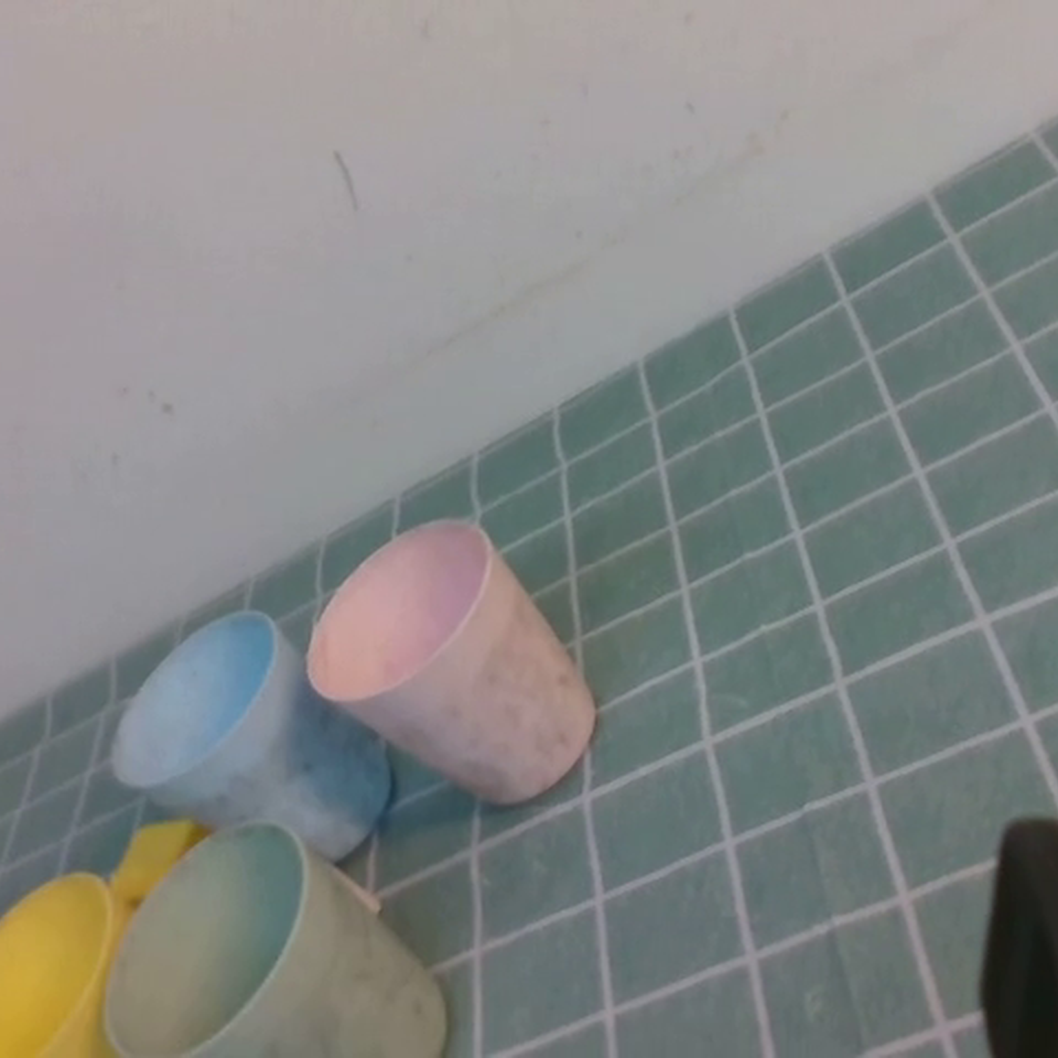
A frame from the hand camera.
Prompt: Verify: width of the pink cup at 452,662 > 200 millimetres?
Response: No

Prompt: How much does the pink cup at 452,662 measure along its longest side? (Unit: millimetres) Tell me briefly.
Response: Somewhere around 103 millimetres.

